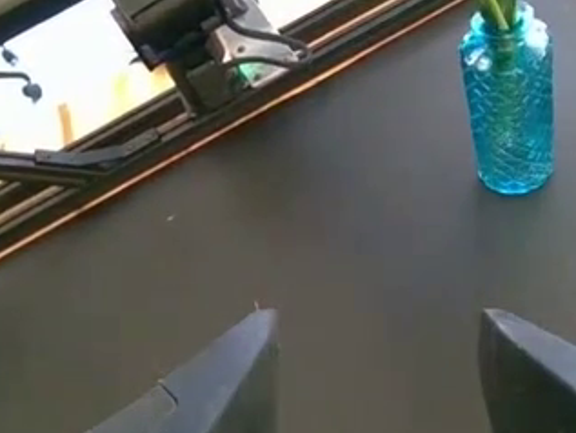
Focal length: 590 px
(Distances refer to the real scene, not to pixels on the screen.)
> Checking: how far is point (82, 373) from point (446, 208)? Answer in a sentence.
I get 11.8 inches.
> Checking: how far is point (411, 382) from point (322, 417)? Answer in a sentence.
I get 2.4 inches.
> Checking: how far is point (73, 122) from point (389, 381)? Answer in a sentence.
I get 18.7 inches.
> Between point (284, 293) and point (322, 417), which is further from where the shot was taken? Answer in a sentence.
Point (284, 293) is deeper.
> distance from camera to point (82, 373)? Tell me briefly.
Looks like 17.9 inches.
